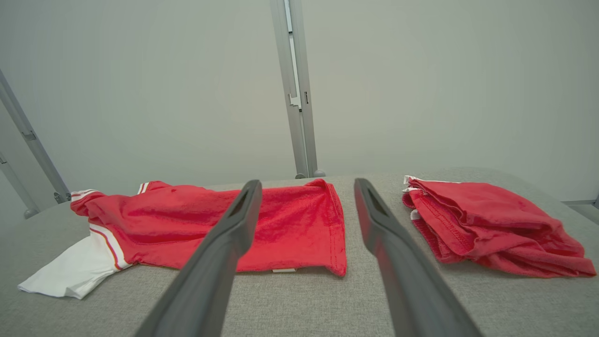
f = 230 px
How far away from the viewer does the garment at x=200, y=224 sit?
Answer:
It's 12.9 inches away.
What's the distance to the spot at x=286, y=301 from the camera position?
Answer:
9.1 inches or so.
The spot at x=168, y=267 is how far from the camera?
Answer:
11.3 inches, roughly.
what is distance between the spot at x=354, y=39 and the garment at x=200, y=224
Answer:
About 23.4 inches, straight-line.
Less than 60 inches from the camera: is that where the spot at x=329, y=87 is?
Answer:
yes
